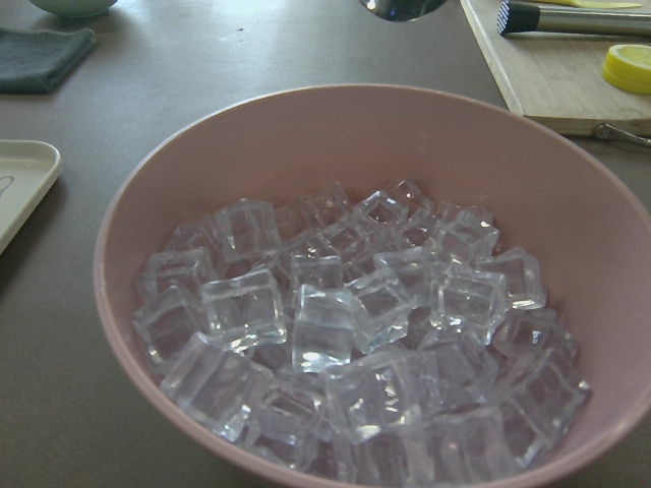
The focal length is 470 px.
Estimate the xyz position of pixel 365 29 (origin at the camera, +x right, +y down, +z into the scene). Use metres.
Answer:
(0.047, -0.255, 0.556)

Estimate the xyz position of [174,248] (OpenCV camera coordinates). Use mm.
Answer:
(-67, 1, 209)

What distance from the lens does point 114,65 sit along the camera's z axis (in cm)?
47.9

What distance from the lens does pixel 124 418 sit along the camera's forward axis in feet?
0.720

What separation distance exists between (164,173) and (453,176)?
5.79 inches

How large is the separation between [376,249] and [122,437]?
145 mm

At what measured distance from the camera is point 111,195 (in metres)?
0.333

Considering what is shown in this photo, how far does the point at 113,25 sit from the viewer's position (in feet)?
1.821

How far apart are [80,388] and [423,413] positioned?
0.553ft

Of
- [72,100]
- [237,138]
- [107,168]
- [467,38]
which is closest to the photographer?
[237,138]

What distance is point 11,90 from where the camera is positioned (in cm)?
43.5

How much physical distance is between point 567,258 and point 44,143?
0.360 meters

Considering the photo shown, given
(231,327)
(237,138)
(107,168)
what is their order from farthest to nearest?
(107,168), (237,138), (231,327)

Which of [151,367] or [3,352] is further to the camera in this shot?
[3,352]

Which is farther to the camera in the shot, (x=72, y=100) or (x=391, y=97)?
(x=72, y=100)

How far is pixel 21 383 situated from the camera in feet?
0.757

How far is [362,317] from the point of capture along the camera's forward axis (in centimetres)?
18.4

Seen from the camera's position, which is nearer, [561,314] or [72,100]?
[561,314]

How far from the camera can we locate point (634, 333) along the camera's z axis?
0.163 meters

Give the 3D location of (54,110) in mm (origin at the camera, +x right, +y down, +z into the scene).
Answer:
(-239, -120, 416)

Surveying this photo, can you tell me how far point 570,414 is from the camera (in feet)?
0.523

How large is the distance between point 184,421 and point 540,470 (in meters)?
0.086

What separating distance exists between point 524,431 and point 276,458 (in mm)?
81
